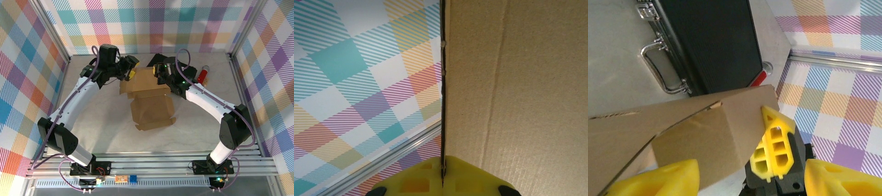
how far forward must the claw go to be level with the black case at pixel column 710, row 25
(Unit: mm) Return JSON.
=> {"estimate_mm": 304}
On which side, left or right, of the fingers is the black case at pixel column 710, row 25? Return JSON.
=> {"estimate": "left"}
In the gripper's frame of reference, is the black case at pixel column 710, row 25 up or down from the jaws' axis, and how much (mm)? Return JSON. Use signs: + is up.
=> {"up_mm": 23}
